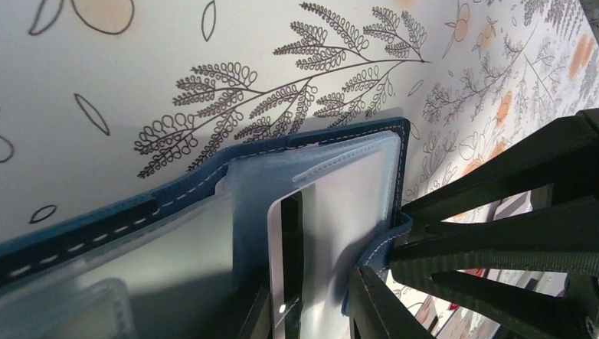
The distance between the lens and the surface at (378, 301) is 7 cm.
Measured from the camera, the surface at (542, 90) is 25 cm away.
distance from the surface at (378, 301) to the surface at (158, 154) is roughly 6 cm
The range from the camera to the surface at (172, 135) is 7 cm.
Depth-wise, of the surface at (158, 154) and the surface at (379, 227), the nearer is the surface at (158, 154).
